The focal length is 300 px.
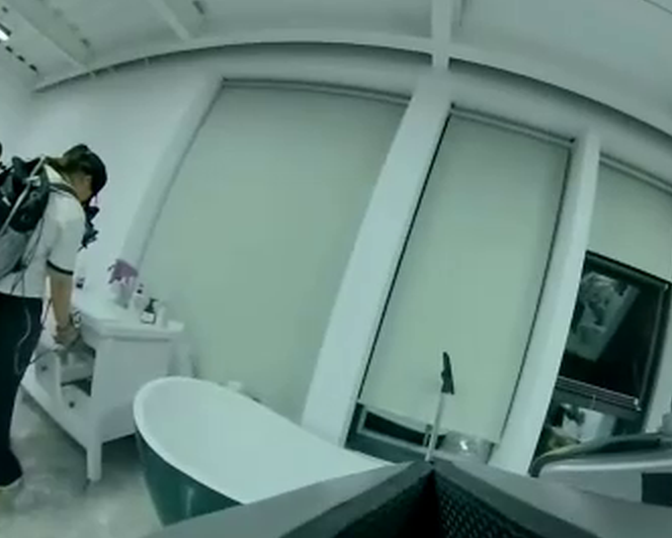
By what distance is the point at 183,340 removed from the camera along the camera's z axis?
1.714 meters

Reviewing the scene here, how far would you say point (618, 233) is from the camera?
1.294m

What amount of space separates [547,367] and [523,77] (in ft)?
5.505

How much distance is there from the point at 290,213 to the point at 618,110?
81.28 inches

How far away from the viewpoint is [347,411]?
4.468 feet

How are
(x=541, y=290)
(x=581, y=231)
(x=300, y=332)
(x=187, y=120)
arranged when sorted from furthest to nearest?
(x=187, y=120), (x=300, y=332), (x=541, y=290), (x=581, y=231)

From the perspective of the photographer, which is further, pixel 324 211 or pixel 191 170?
pixel 191 170

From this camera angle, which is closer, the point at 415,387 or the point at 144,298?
the point at 415,387

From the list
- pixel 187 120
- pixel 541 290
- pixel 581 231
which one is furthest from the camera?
pixel 187 120

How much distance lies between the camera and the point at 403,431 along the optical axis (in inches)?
56.11

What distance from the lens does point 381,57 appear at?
1784mm

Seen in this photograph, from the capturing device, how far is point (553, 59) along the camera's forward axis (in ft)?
4.178

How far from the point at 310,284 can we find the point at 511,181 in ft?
4.207

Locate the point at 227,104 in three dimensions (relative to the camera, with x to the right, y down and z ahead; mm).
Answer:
(-861, -1251, 2306)

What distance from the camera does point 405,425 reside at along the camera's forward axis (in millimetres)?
1420

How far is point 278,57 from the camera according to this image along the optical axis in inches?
79.97

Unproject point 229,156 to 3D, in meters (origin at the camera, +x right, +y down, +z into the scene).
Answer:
(-0.743, -0.769, 2.142)

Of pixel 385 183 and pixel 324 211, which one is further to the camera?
pixel 324 211

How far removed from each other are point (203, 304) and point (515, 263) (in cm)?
183.0

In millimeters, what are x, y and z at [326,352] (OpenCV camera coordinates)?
(-52, 396, 1445)

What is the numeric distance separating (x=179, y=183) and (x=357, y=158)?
1303 millimetres

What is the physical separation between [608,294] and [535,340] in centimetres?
61.3

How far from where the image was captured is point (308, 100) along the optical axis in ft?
6.856
